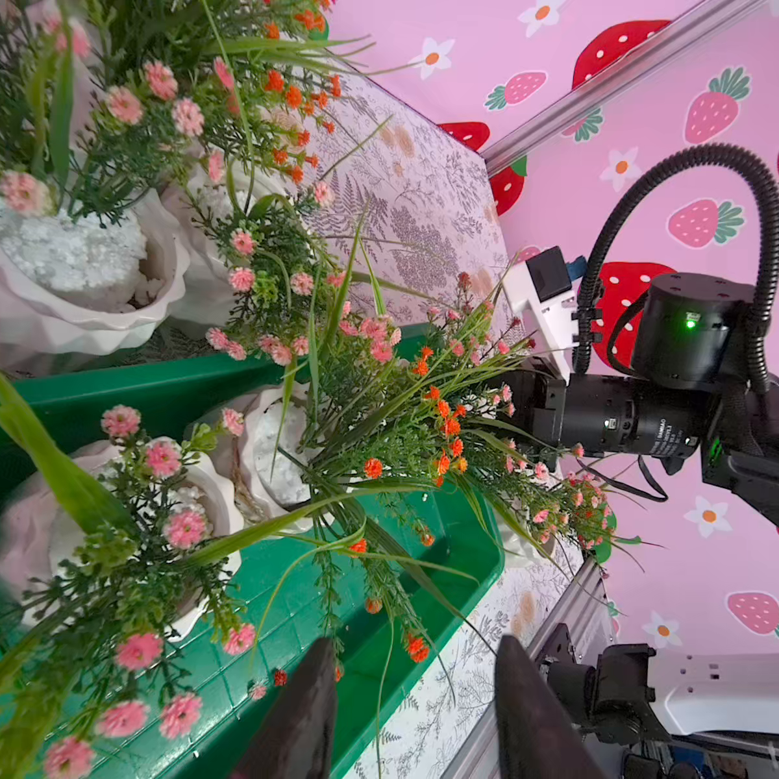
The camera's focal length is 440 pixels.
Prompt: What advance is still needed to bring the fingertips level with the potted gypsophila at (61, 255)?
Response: 14.7 cm ahead.

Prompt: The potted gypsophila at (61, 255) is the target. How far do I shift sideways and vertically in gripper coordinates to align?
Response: Shift 16.7 cm to the left and 5.4 cm up.

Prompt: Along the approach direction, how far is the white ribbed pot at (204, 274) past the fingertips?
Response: That'd be 19.1 cm.

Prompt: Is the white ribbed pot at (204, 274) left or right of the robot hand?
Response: Left, I think.

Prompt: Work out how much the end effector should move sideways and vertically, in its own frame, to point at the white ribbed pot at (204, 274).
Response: Aligning the claw with the white ribbed pot at (204, 274) in gripper coordinates takes 12.5 cm to the left and 3.6 cm up.

